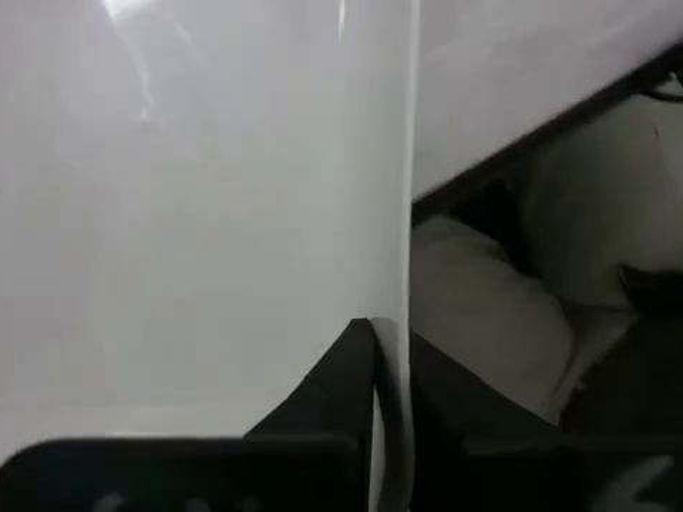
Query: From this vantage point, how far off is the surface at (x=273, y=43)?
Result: Around 226 mm.
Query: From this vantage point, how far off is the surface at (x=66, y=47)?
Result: Around 214 mm.
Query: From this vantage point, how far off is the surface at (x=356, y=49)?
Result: Around 232 mm.
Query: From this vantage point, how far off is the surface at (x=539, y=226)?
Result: Around 772 mm.
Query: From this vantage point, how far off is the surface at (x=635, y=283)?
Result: Around 729 mm.
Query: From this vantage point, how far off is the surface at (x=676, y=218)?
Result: Around 711 mm.
